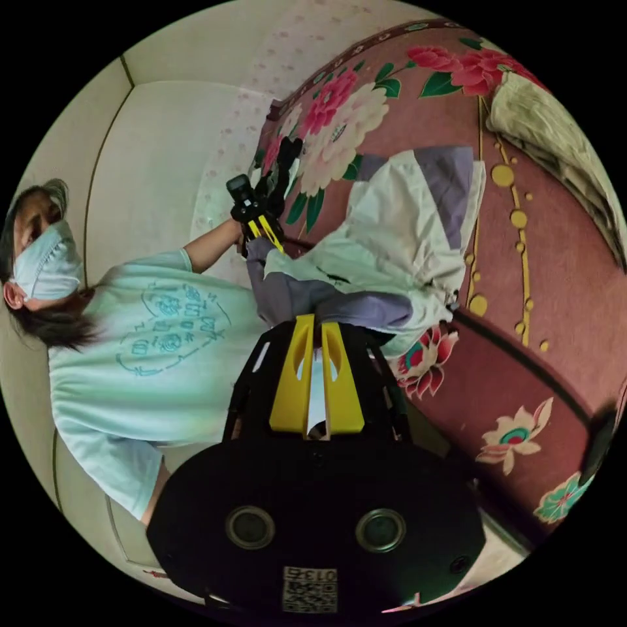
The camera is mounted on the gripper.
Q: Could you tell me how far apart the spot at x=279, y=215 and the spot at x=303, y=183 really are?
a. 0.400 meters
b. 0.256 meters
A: b
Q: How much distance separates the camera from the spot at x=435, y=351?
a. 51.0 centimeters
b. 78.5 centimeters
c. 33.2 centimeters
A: c
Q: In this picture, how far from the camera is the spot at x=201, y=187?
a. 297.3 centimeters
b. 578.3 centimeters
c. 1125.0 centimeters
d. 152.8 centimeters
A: d
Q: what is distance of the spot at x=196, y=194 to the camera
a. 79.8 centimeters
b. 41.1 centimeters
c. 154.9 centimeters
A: c
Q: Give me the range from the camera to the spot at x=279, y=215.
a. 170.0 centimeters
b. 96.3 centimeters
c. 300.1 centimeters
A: b
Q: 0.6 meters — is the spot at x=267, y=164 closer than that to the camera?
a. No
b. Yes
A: a
